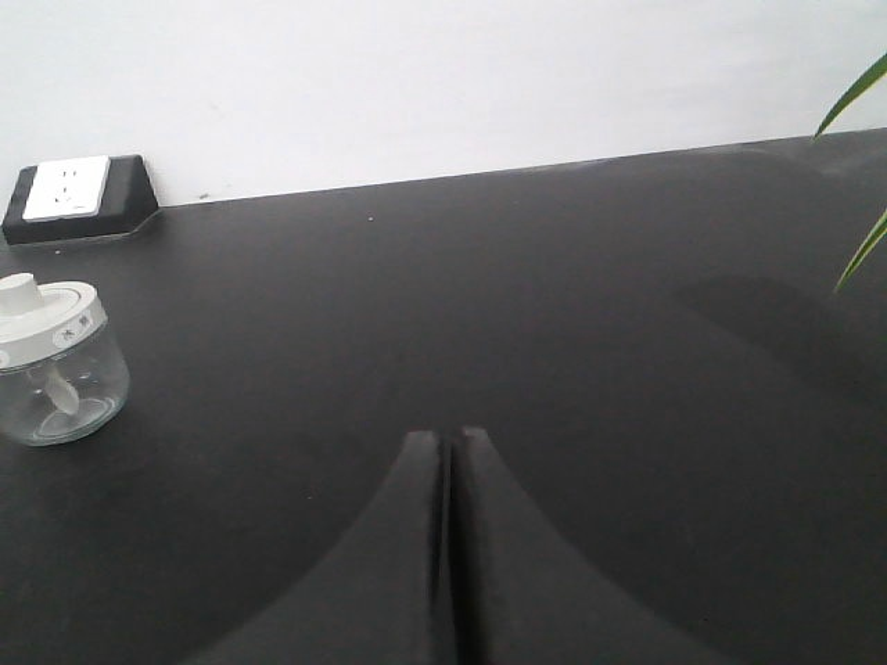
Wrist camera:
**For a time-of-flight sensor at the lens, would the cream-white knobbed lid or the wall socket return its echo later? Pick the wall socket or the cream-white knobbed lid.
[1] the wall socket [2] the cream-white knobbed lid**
1

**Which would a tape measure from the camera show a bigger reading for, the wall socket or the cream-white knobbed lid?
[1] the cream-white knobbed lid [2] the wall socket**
2

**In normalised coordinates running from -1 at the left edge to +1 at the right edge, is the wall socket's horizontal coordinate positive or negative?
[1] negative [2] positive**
1

